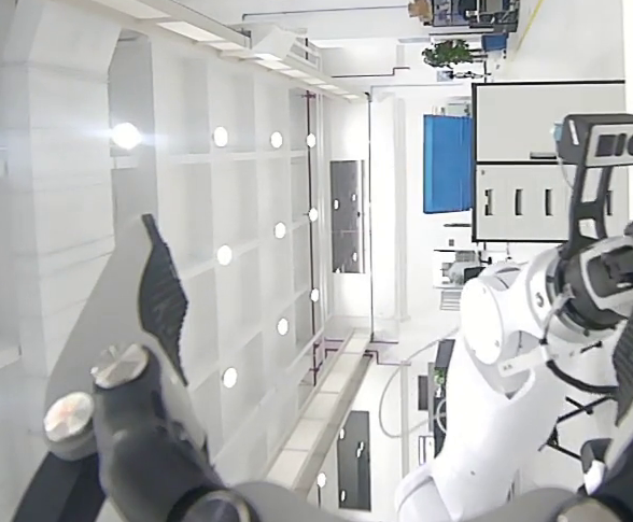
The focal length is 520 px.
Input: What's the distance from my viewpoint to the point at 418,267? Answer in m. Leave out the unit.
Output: 6.38
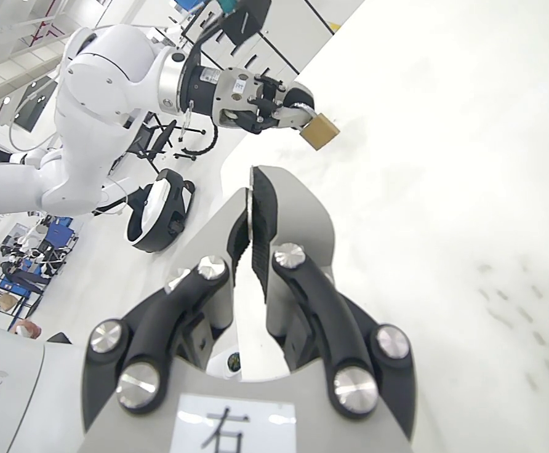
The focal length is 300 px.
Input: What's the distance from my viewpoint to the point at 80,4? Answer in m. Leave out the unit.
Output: 4.40
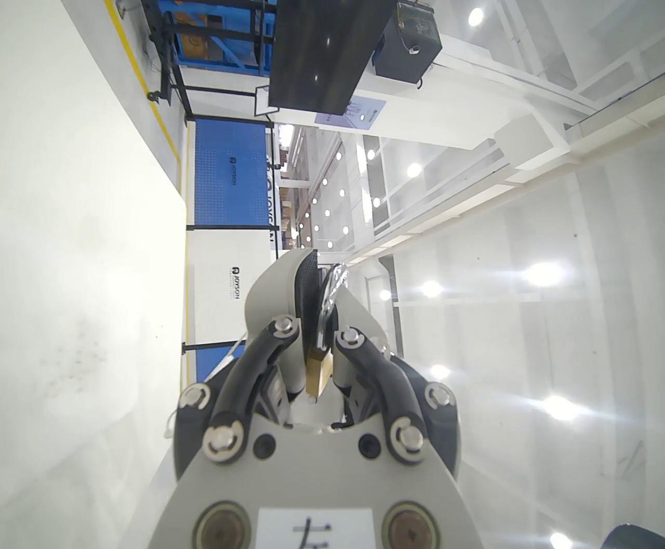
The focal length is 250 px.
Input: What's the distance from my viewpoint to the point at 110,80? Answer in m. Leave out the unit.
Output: 1.37
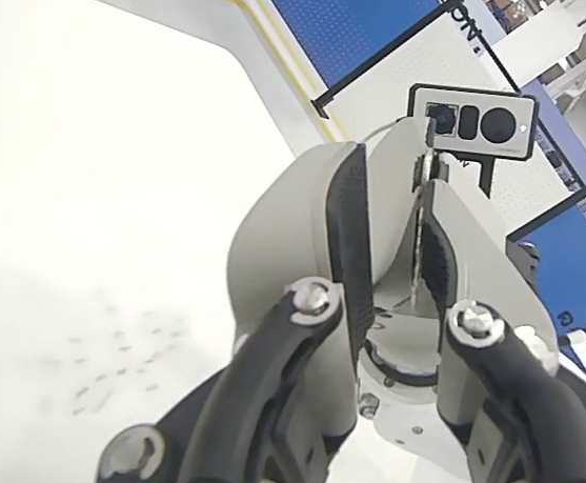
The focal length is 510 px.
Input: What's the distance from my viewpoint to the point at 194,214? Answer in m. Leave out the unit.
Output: 0.48
